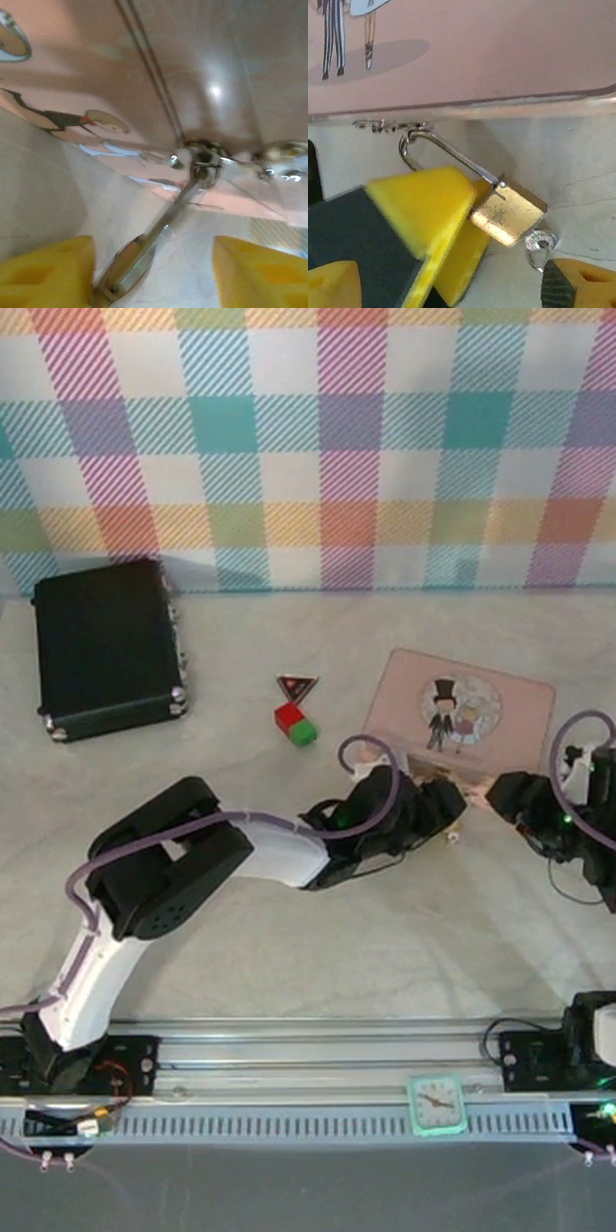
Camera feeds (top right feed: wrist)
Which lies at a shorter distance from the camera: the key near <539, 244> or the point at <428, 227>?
Looks like the point at <428, 227>.
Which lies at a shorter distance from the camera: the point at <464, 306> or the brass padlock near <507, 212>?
Looks like the brass padlock near <507, 212>.
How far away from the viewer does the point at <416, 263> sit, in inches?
It's roughly 5.2 in from the lens.
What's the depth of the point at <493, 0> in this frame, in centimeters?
Maybe 10.1 cm.
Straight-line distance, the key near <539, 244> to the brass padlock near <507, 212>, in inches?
I'd say 1.0 in.
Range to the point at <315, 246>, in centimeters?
It's 14.1 cm away.
